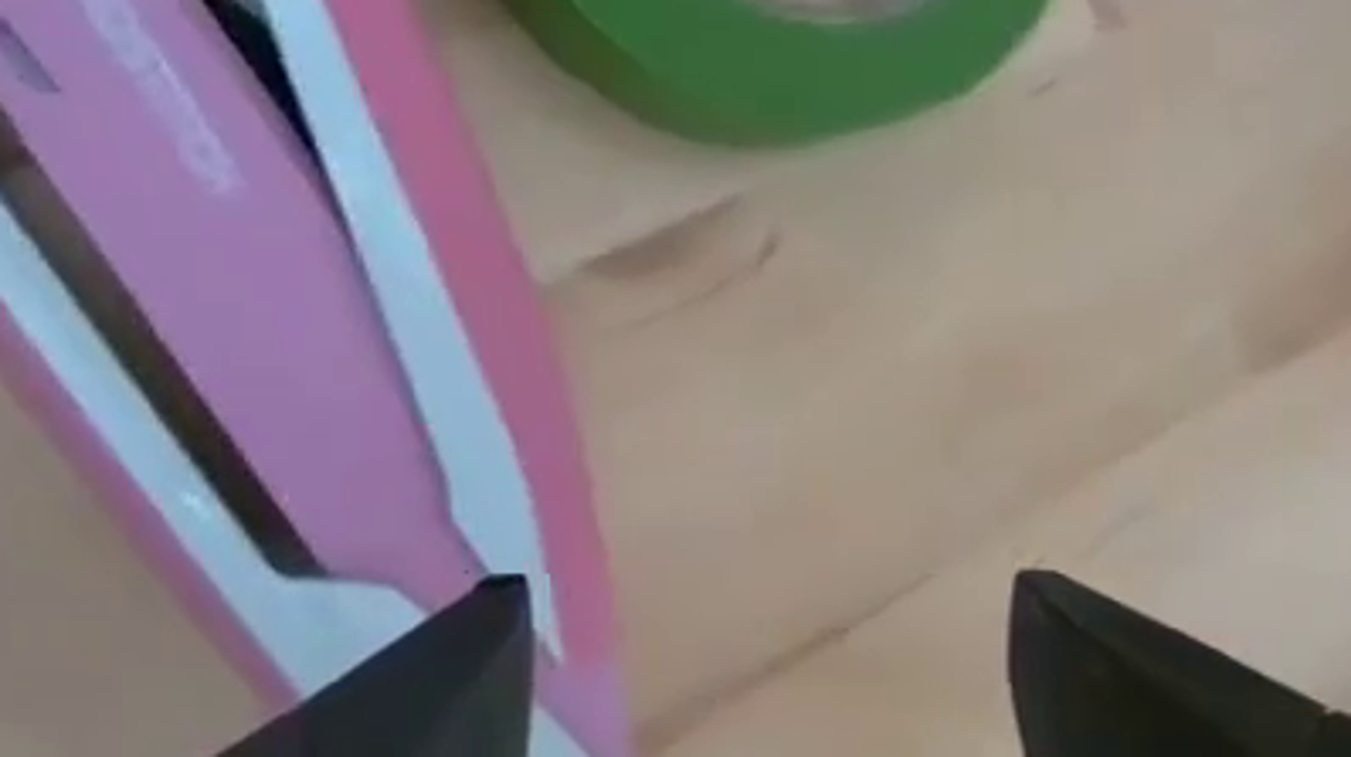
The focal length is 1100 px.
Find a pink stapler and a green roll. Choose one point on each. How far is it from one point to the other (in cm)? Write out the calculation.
Pink stapler: at (259, 327), depth ≈ 15.1 cm
Green roll: at (734, 66), depth ≈ 18.4 cm
Offset across the image ≈ 8.2 cm
Depth offset = 18.4 - 15.1 = 3.3 cm
Straight-line distance = √(offset across the image² + depth offset²) = √(8.2² + 3.3²) = 8.8 cm
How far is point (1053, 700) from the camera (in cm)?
9.5
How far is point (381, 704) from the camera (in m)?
0.074
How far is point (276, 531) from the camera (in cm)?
16.0
